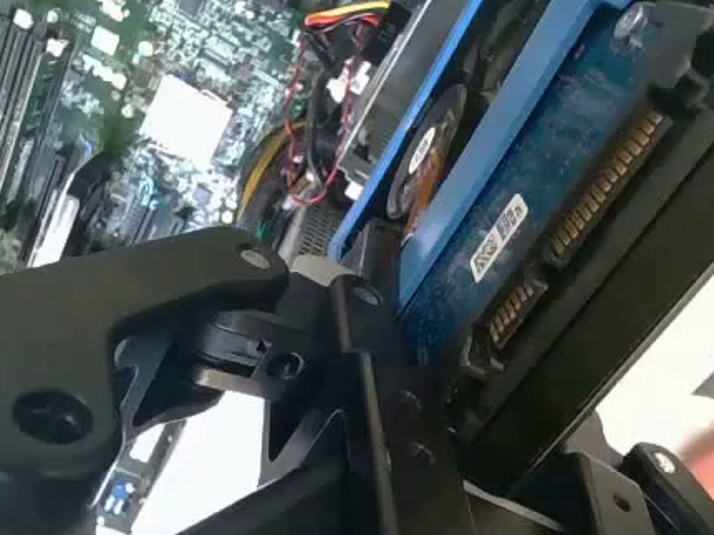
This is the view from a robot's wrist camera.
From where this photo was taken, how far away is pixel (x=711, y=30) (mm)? 86 millimeters.
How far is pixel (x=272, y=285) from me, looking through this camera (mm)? 107 millimeters.
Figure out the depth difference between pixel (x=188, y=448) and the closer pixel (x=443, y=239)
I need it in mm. 357 millimeters.
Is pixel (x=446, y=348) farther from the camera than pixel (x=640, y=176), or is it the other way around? Pixel (x=446, y=348).
